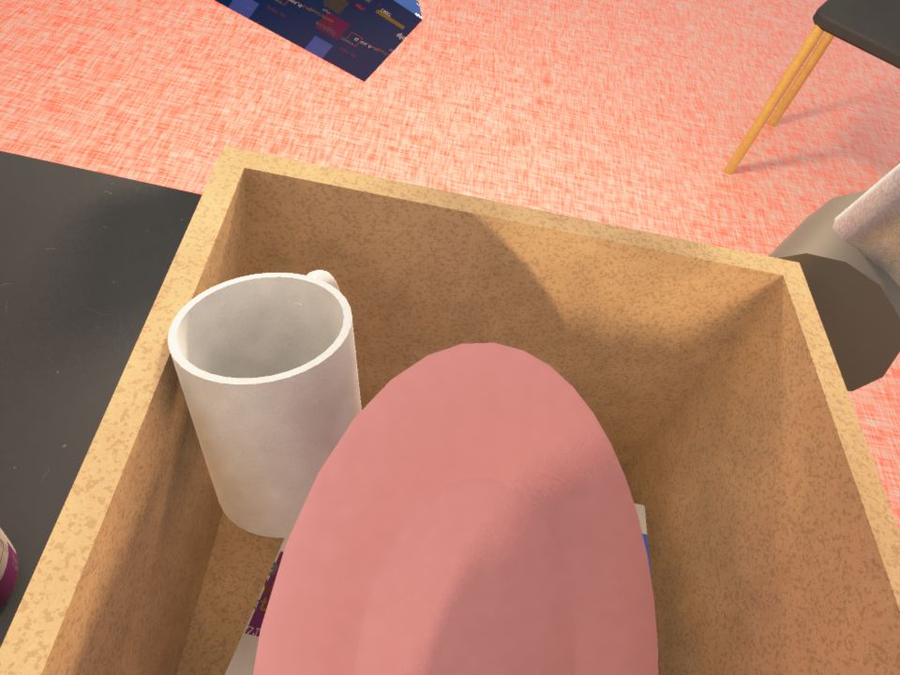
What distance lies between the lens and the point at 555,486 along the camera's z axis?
1.009 ft

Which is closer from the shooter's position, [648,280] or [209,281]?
[209,281]

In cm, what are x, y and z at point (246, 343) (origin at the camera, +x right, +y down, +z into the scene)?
(-8.8, 0.3, 30.2)

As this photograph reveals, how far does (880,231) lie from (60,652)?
0.402 meters

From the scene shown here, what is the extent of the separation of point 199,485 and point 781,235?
1821 millimetres

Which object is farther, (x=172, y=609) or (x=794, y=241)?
(x=794, y=241)

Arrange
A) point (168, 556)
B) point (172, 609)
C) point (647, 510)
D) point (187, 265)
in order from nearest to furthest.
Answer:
point (187, 265) → point (168, 556) → point (172, 609) → point (647, 510)

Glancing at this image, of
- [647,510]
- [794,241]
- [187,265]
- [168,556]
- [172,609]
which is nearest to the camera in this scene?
[187,265]

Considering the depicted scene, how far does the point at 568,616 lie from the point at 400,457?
0.134 meters

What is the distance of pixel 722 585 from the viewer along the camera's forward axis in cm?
36.5

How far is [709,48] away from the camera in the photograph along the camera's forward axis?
2455 millimetres

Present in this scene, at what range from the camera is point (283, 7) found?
0.594m

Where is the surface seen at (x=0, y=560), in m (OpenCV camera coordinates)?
(-0.239, 0.118, 0.370)

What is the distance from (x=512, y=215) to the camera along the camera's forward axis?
1.133 feet

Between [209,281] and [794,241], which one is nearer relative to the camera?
[209,281]

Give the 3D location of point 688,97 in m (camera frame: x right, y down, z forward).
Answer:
(0.753, -0.756, 2.199)

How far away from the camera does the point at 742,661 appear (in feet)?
1.105

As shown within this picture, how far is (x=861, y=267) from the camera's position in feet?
1.201

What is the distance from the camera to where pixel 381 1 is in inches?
23.80

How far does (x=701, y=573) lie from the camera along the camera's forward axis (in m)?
0.387

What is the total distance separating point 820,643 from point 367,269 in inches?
10.64

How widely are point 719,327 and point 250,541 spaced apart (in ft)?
1.018

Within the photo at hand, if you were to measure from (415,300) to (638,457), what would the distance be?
0.214 metres
